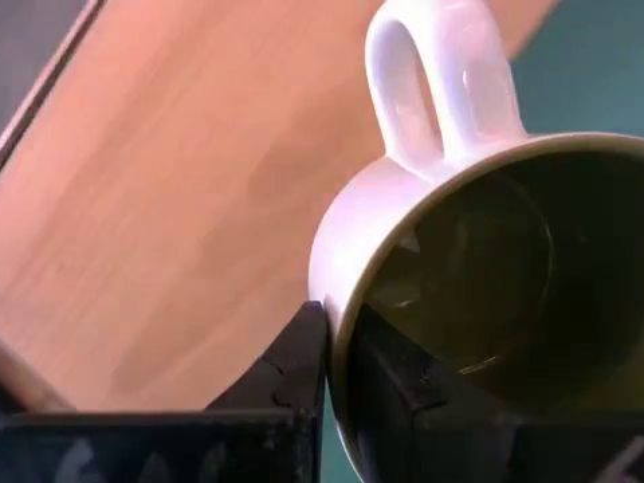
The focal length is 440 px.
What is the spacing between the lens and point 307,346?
0.079 m

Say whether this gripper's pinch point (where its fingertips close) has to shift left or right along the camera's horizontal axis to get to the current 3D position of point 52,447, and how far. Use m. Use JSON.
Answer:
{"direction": "left", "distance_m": 0.026}

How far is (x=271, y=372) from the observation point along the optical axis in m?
0.069

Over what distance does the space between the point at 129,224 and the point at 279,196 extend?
8.6cm

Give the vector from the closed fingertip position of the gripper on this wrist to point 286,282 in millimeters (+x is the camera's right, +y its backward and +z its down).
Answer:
(-22, -115, 1)

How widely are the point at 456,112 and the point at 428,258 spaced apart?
60 millimetres

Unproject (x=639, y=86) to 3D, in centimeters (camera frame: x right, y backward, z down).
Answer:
(17.1, -24.4, -8.4)

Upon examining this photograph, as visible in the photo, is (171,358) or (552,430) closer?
(552,430)

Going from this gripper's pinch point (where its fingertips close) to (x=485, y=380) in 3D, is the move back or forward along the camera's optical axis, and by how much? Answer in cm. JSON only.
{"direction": "forward", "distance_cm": 3.2}

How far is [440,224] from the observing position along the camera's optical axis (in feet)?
0.451

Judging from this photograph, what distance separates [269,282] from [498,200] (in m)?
0.125

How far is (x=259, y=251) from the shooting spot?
0.741ft

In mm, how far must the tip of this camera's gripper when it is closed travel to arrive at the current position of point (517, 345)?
72

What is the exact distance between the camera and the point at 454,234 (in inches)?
5.45

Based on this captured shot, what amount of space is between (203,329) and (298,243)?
69 mm

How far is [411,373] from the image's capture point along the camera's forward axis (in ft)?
0.228

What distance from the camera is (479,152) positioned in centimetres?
8.8

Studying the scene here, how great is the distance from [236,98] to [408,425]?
203 millimetres

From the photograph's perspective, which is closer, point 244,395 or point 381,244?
point 244,395

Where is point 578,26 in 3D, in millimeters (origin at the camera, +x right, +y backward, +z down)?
(141, -247, -118)

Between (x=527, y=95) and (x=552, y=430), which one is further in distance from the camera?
(x=527, y=95)

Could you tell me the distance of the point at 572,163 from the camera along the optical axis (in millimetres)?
117

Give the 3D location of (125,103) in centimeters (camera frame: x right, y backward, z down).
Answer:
(-10.9, -23.3, -7.6)

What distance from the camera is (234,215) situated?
22.7 cm

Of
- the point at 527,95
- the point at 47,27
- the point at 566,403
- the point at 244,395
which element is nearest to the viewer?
the point at 244,395

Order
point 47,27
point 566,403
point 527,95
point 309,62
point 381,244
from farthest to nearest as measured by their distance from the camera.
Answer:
point 47,27, point 527,95, point 309,62, point 566,403, point 381,244

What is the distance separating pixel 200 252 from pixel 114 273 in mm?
53
